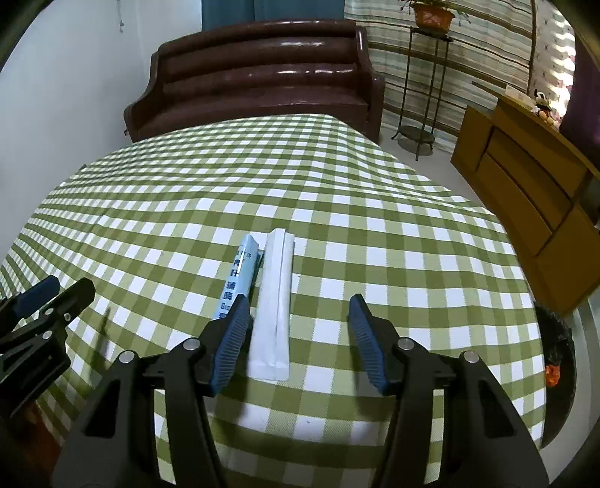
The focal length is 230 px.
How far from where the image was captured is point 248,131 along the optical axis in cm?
34.9

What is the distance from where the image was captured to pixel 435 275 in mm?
141

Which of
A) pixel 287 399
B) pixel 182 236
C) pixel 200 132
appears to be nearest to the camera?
pixel 287 399

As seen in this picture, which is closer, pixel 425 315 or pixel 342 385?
pixel 342 385

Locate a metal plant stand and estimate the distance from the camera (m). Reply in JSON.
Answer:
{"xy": [417, 134], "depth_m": 1.356}

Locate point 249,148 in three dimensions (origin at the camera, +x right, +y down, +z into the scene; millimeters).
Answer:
(-71, -132, 301)

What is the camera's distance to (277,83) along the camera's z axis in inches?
56.18

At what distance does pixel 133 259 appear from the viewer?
0.16m

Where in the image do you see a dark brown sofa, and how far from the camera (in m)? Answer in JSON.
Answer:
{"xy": [255, 75], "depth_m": 1.392}

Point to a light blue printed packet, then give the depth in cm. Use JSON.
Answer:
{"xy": [237, 277], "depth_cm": 12.7}

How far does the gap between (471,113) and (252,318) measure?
5.396 ft

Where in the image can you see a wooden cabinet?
(525, 180)

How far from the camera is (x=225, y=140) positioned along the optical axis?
33.0 cm

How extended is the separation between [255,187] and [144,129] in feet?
5.40

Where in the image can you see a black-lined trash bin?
(558, 360)

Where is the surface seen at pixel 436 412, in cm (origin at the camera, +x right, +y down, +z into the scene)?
(7.5, 9.4, 8.5)

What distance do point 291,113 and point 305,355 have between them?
144.9 cm

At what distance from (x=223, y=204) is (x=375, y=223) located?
12.6 centimetres

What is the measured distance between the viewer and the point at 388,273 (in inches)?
5.75

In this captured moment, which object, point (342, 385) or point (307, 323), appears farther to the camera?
point (307, 323)

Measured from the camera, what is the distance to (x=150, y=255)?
164 mm

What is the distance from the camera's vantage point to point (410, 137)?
1377mm

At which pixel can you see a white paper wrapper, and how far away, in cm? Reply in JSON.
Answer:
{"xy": [271, 300], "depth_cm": 13.0}
